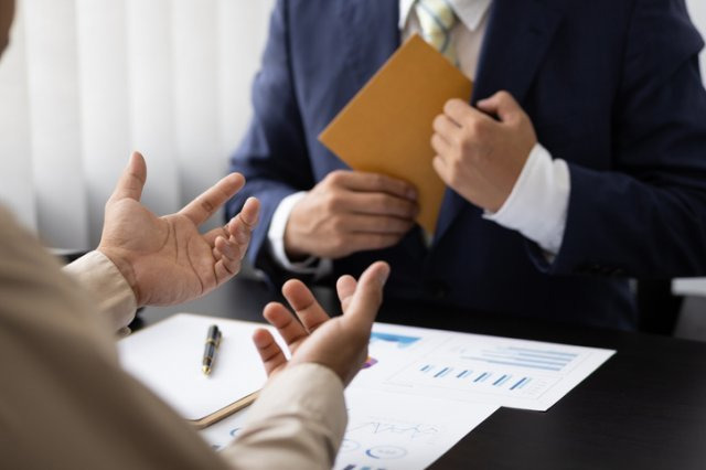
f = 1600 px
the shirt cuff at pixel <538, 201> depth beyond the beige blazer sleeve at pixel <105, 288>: 0.4 meters
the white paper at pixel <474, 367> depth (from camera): 1.7 meters
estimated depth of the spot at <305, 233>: 2.0 meters
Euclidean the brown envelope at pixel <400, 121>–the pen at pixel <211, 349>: 0.4 meters
